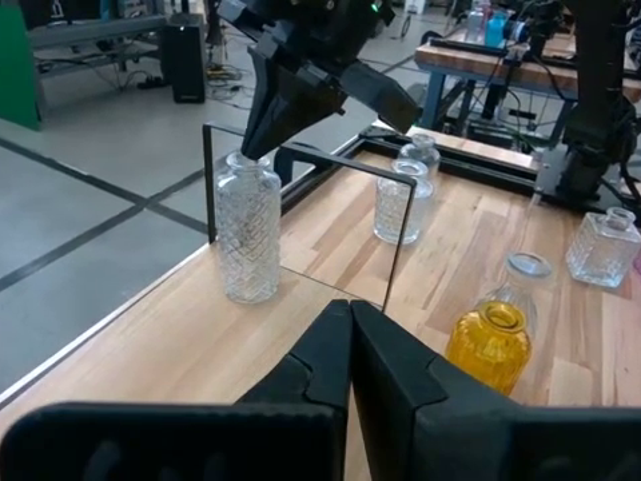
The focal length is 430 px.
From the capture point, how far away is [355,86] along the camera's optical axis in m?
0.27

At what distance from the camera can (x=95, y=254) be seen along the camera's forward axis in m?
1.82

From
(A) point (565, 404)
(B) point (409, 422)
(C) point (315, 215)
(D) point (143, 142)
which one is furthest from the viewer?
(D) point (143, 142)

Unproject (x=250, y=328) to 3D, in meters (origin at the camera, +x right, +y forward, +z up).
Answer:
(-0.061, 0.376, -0.076)

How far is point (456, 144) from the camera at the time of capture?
33.33 inches

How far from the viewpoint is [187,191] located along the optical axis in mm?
2301

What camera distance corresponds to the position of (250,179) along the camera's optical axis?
0.35 metres

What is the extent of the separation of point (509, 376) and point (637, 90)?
149.7cm

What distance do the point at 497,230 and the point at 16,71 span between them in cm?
317.0

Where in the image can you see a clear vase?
(250, 229)

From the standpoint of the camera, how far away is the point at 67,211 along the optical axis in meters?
2.07

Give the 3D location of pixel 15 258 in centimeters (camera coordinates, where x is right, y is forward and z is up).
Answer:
(-126.7, 176.1, -7.5)

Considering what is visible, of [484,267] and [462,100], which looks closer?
[484,267]

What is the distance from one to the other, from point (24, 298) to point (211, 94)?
8.101 feet

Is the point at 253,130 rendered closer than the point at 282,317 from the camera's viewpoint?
Yes

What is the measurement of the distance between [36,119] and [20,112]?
0.475 ft

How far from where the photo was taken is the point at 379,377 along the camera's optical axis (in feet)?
0.24

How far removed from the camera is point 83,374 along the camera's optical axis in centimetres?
32.2
